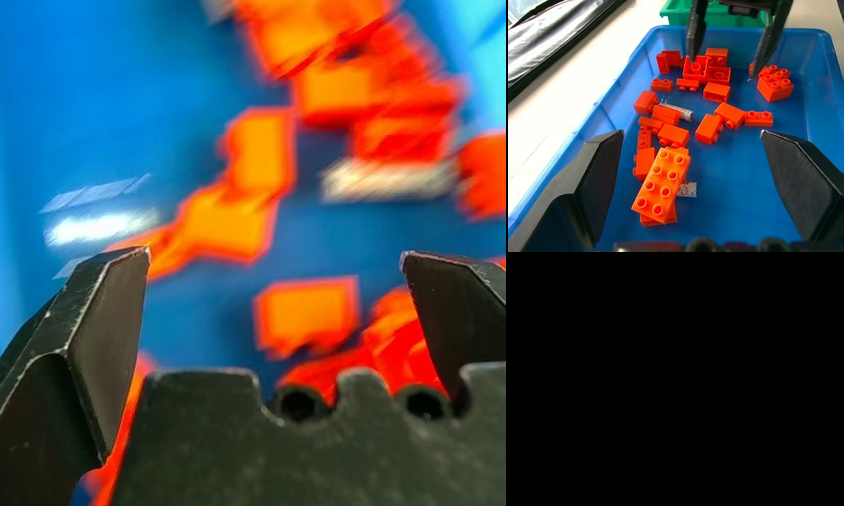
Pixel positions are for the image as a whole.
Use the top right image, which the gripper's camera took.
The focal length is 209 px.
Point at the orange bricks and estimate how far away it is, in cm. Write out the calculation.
Pixel: (710, 73)
Edges: (707, 74), (730, 76)
Apparent size = sqrt((730 - 707)^2 + (76 - 74)^2) = 23 px
Real size: about 2.9 cm
Distance from the camera = focal length * real size / apparent size = 209 * 2.9 / 23 = 26.4 cm
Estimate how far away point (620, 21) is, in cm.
46.0
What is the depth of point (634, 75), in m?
0.256
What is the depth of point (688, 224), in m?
0.177
